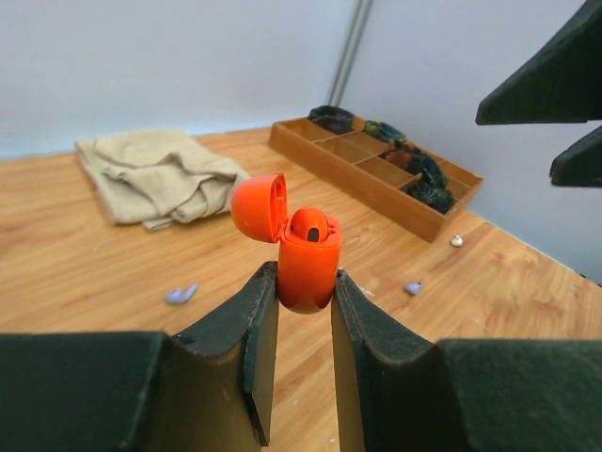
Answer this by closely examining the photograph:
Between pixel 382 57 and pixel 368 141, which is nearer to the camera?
pixel 368 141

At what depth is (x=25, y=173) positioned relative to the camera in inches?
17.41

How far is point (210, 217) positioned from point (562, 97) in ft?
1.255

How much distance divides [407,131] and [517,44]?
0.854 ft

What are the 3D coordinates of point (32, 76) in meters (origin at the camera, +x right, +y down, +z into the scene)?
(-0.344, -0.191, 0.454)

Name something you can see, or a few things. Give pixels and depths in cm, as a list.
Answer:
- case (307, 259): 11.3 cm

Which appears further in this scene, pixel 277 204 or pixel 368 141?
pixel 368 141

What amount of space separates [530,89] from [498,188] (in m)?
0.620

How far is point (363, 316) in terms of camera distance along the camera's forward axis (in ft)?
0.304

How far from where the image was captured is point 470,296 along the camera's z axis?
484 millimetres

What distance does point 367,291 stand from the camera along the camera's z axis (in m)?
0.437

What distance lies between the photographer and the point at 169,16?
534 millimetres

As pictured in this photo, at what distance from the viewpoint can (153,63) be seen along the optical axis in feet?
1.825

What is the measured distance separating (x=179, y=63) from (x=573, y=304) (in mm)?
708

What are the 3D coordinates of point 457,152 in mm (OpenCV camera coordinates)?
(322, -165, 782)

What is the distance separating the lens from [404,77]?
81.0 cm

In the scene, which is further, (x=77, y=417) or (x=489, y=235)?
(x=489, y=235)

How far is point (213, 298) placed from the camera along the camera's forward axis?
1.199 feet
